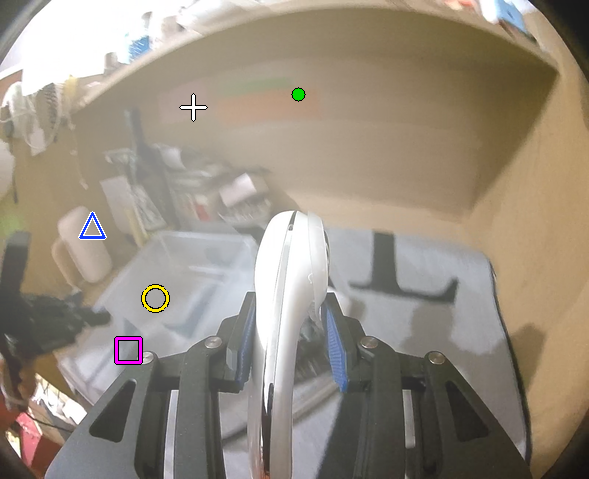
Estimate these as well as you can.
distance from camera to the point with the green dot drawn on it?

34.8 centimetres

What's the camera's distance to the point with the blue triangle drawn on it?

33.0 centimetres

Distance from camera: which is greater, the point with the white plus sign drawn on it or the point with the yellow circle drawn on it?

The point with the white plus sign drawn on it

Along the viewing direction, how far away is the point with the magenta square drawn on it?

22.6 centimetres

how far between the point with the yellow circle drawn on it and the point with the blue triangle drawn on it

22.3 centimetres

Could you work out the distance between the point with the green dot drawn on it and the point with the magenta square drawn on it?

49.0 centimetres

